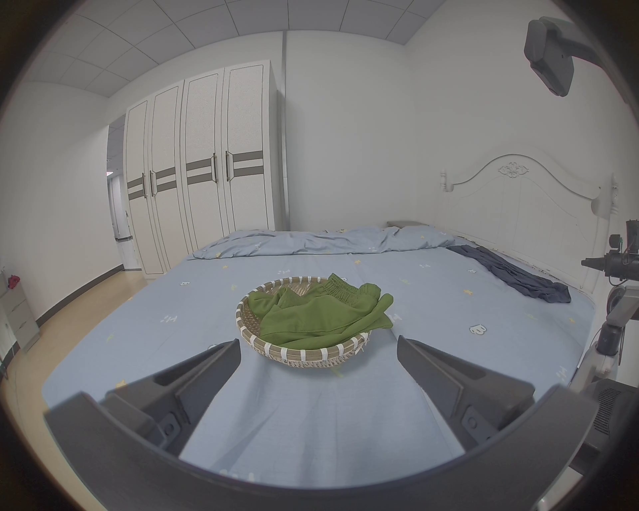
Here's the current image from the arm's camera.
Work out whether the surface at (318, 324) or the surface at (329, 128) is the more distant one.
surface at (329, 128)

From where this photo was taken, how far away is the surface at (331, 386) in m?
0.24

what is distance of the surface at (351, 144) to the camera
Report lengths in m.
1.64

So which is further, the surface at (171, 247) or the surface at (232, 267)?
surface at (171, 247)

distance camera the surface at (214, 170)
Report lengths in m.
1.16

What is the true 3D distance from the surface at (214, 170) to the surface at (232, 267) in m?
0.96

